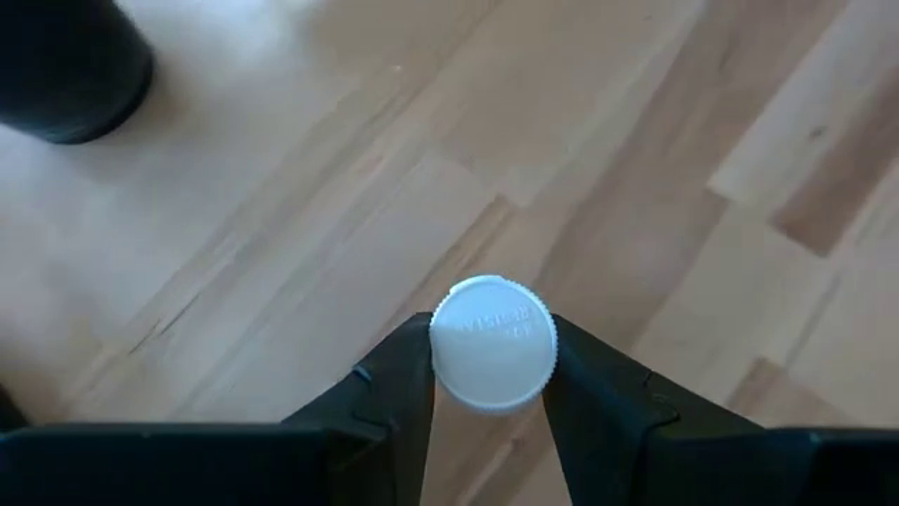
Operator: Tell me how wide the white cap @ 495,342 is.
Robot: I'd put it at 26 mm.
